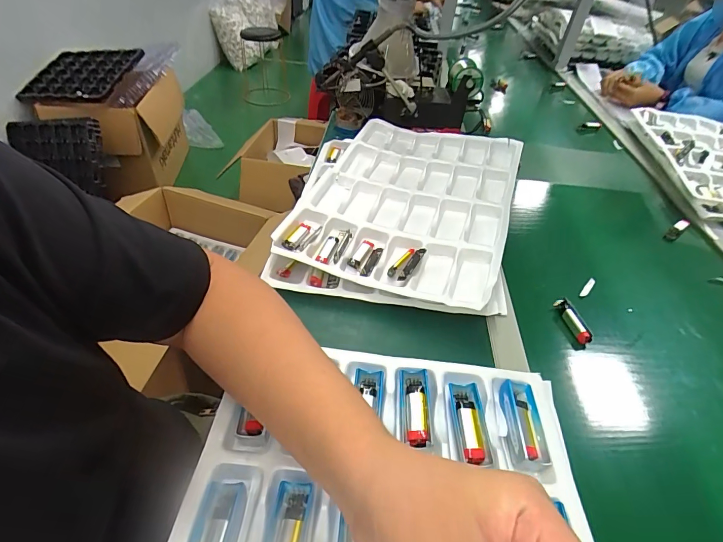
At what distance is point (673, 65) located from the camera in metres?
1.415

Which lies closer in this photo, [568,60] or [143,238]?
[143,238]

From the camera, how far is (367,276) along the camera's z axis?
0.509m

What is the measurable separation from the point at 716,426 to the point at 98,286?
3.801 ft

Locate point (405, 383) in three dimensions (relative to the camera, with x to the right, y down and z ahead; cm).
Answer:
(4.5, 11.4, 39.1)

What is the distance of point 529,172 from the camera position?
862 mm

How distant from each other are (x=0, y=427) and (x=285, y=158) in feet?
5.668

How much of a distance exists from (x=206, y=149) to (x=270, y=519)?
8.646 ft

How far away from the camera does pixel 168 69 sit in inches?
79.76

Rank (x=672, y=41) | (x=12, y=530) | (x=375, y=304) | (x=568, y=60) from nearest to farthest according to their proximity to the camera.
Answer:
1. (x=12, y=530)
2. (x=375, y=304)
3. (x=672, y=41)
4. (x=568, y=60)

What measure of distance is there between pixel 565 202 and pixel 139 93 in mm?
2100

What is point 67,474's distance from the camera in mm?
234

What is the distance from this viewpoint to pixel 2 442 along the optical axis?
190mm

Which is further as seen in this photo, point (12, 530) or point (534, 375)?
point (534, 375)

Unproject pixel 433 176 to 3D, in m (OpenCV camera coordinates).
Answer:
(0.135, -0.178, 0.727)

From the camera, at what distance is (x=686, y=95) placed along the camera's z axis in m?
1.157

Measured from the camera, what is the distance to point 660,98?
3.861ft

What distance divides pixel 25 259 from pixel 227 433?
212 mm

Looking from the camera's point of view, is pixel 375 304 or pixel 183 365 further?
pixel 183 365

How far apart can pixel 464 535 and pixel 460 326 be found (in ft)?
1.164

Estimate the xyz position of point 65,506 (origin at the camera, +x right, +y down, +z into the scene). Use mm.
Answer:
(-179, 143, 234)

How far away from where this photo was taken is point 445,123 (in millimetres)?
978

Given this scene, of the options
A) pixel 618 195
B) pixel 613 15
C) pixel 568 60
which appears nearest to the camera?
pixel 618 195
